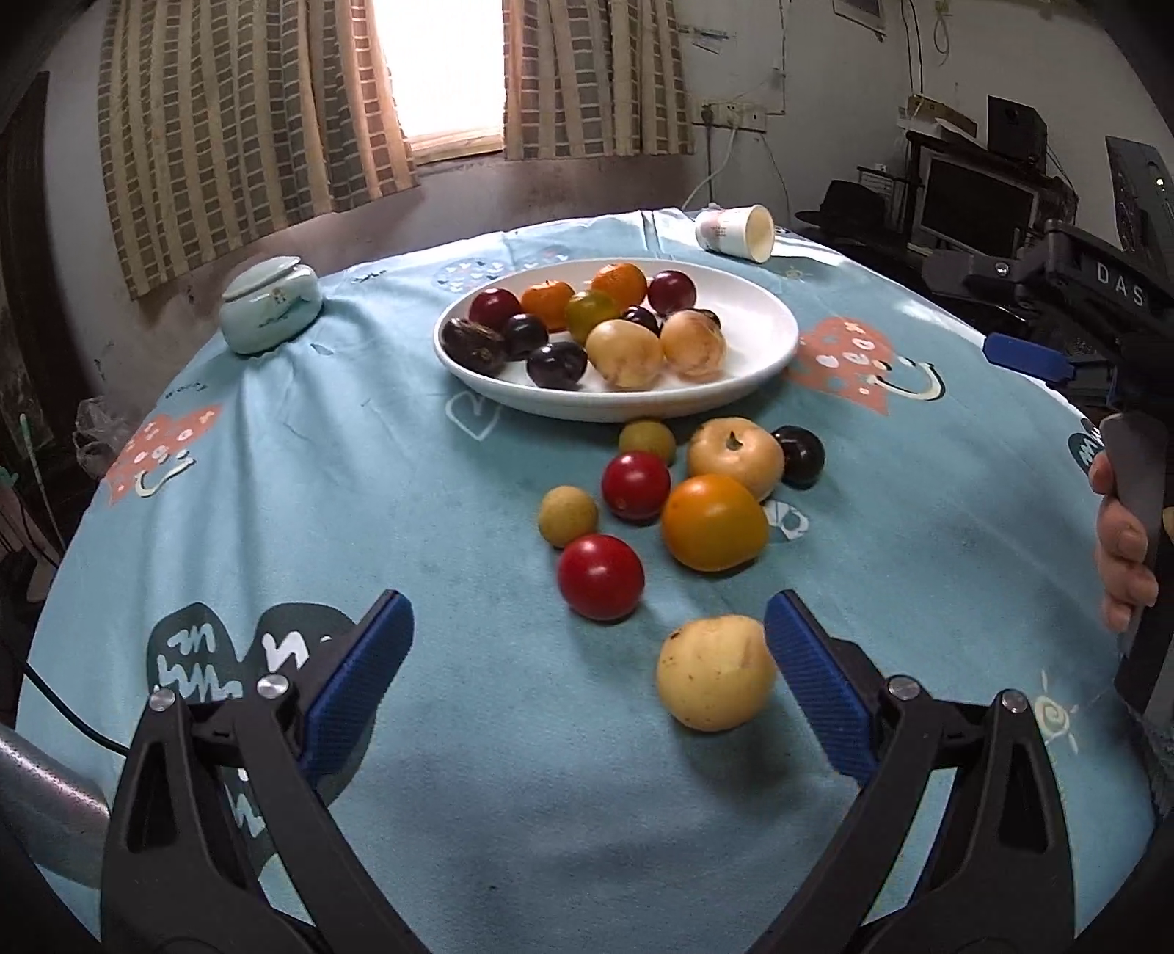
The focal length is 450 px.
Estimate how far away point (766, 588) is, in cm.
16.8
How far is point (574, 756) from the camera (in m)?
0.123
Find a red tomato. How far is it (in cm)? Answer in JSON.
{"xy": [601, 571], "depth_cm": 15.4}
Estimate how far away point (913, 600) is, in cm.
15.1
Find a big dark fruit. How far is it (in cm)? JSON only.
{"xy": [556, 365], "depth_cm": 25.2}
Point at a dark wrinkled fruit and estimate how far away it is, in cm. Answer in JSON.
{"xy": [478, 349], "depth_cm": 26.6}
